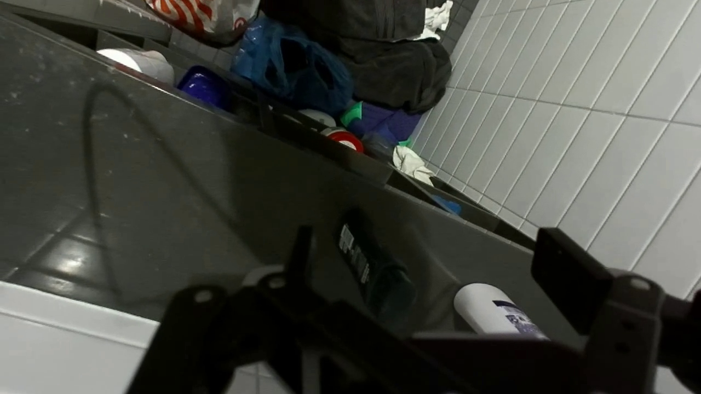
### depth from camera for pixel (455, 248)
Use mm. Just the number.
445

### depth from camera for pixel (174, 378)
Use mm. Just the number.
79

### depth from camera for pixel (646, 334)
Use mm. Just the number.
87

### depth from camera for pixel (546, 148)
Use mm. Just the number.
795

### depth from camera for pixel (513, 282)
Use mm. Just the number.
483

